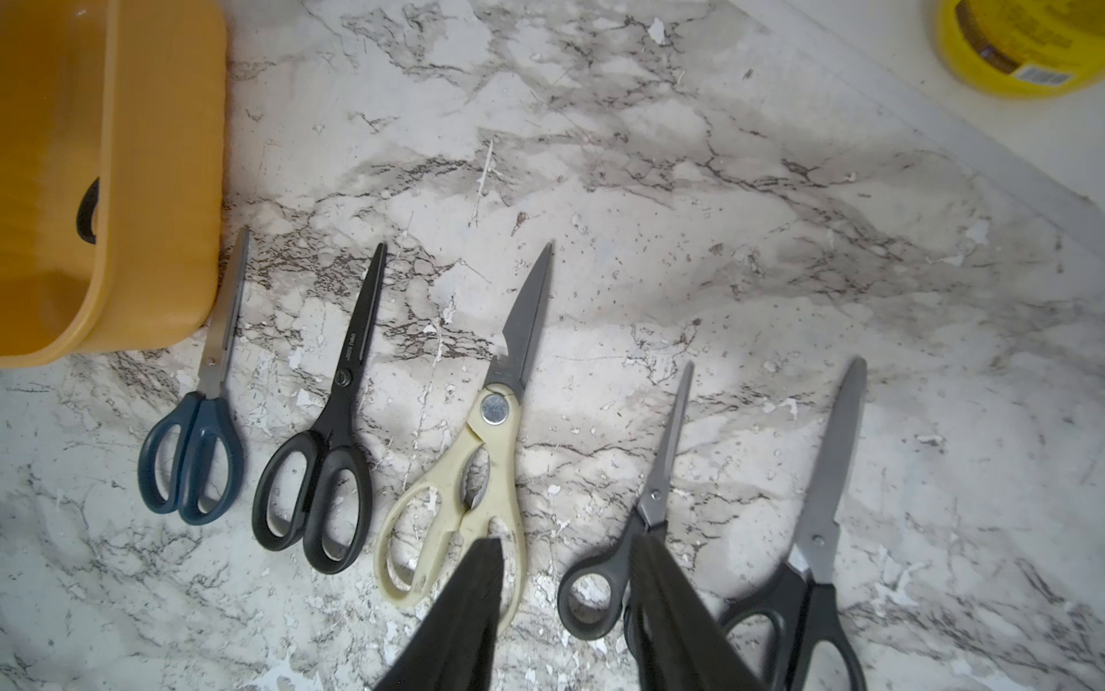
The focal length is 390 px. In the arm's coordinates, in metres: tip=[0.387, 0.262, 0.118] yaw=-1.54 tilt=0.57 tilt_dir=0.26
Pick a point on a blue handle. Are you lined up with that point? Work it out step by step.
Blue handle: pixel (182, 418)
Going straight down, the gripper lands at: (586, 466)
Offset right in the image ≈ -0.245 m
Offset up in the image ≈ 0.019 m
Image right, in the arm's axes = (cos(yaw), sin(yaw)) = (cos(-1.54), sin(-1.54)) = (0.031, -1.000)
Image up, in the arm's axes = (-sin(yaw), cos(yaw)) = (1.000, 0.031)
Move = offset right * image right + offset up * image up = -0.245 * (0.031, -1.000) + 0.019 * (1.000, 0.031) = (0.011, 0.246) m
Target = tip + move = (0.387, 0.262) + (0.011, 0.246) = (0.398, 0.508) m
Distance to move = sqrt(0.011^2 + 0.246^2) = 0.246 m
Lined up (within 0.02 m)? 0.246 >= 0.02, so no
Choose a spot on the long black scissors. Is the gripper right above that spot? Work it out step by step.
Long black scissors: pixel (796, 600)
Going straight down, the gripper lands at: (586, 466)
Offset right in the image ≈ 0.095 m
Offset up in the image ≈ -0.051 m
Image right, in the arm's axes = (cos(yaw), sin(yaw)) = (cos(-1.54), sin(-1.54)) = (0.031, -1.000)
Image up, in the arm's axes = (-sin(yaw), cos(yaw)) = (1.000, 0.031)
Move = offset right * image right + offset up * image up = 0.095 * (0.031, -1.000) + (-0.051) * (1.000, 0.031) = (-0.048, -0.097) m
Target = tip + move = (0.387, 0.262) + (-0.048, -0.097) = (0.339, 0.165) m
Distance to move = sqrt((-0.048)^2 + (-0.097)^2) = 0.108 m
Lined up (within 0.02 m)? 0.108 >= 0.02, so no
